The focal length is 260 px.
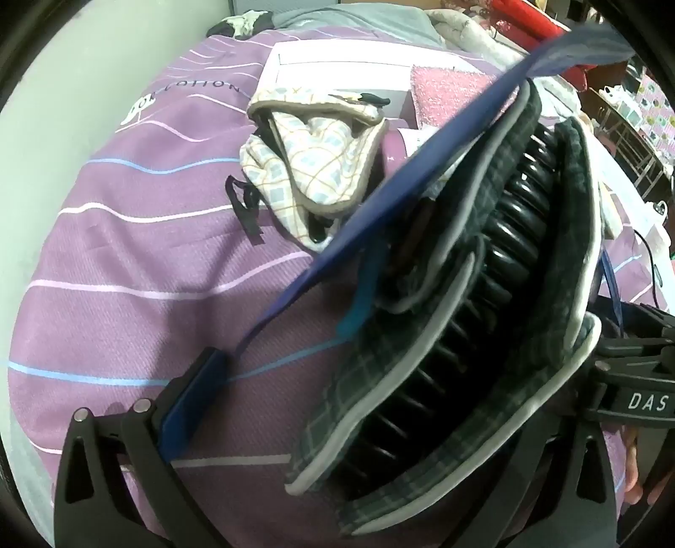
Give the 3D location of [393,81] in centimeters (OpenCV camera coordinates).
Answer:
(6.8, -22.7, 23.4)

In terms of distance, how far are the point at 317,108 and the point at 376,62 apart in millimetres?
277

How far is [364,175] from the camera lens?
0.284 ft

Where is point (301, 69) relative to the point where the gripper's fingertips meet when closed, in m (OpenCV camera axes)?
(-0.040, -0.286, 0.108)

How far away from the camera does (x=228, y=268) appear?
101mm

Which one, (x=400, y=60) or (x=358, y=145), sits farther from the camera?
(x=400, y=60)

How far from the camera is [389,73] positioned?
0.246 meters

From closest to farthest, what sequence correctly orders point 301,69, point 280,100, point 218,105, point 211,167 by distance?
1. point 280,100
2. point 211,167
3. point 218,105
4. point 301,69

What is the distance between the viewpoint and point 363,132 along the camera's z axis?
0.314 ft

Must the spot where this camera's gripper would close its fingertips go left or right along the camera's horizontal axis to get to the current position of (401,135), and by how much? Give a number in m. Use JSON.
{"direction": "right", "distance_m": 0.030}

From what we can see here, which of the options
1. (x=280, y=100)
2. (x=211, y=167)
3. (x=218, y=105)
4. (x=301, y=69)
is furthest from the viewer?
(x=301, y=69)

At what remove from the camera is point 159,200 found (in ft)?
0.345

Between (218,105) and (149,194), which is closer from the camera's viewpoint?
(149,194)

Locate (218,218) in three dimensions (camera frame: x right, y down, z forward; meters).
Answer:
(-0.052, -0.026, 0.106)

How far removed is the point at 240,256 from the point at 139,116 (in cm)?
16.2

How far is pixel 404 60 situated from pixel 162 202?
1.132ft

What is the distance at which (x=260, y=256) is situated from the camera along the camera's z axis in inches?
4.12

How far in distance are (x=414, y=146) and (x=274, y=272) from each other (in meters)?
0.080

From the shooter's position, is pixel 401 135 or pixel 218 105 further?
pixel 218 105

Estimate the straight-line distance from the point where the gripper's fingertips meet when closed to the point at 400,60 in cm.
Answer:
35.8

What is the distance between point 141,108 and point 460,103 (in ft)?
0.790

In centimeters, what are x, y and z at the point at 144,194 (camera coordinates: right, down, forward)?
(-10.0, -4.3, 10.4)

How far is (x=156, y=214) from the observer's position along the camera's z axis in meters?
0.101

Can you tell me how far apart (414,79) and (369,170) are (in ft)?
0.377

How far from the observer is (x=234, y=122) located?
15.7cm

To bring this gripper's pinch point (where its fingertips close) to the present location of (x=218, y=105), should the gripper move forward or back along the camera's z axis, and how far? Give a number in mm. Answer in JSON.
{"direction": "forward", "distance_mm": 24}

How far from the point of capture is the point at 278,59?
24.0 centimetres
